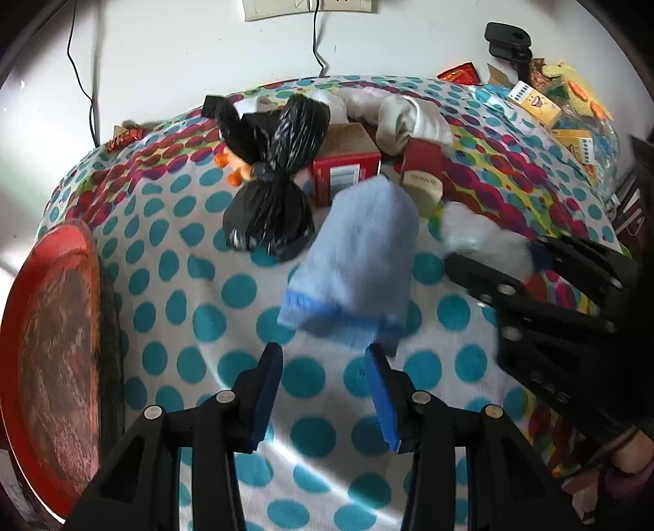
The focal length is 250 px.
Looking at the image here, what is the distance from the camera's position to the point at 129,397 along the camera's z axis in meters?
0.127

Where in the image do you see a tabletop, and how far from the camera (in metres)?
(172, 262), 0.163 metres

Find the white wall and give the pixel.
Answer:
(184,41)

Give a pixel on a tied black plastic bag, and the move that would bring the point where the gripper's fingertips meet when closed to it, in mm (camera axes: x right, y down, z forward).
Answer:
[274, 192], offset (-27, -85, 2)

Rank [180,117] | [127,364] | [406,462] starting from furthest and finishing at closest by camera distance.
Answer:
1. [180,117]
2. [127,364]
3. [406,462]

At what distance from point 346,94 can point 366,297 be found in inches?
8.62

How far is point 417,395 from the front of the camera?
0.250 ft

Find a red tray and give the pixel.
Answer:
(53, 327)

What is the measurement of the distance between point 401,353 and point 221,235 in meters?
0.148

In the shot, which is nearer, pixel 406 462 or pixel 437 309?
pixel 406 462

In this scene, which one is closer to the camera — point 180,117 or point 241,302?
point 241,302

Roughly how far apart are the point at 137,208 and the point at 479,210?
0.310m

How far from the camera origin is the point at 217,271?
163 mm

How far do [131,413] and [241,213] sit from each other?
0.528 ft

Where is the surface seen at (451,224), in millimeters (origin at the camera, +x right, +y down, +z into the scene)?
(78, -35, 136)

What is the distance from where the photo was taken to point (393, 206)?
12.6cm

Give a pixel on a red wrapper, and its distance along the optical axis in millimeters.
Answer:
[425,180], 151 millimeters

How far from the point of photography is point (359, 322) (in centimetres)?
12.4

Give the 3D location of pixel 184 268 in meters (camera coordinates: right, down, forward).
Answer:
(-0.097, -0.009, 0.158)

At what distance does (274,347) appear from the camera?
11.1 cm

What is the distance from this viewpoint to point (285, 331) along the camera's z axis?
14.4 cm

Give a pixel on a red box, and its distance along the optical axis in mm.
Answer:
(348,172), 152 mm

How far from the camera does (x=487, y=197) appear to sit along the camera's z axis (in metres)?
0.181
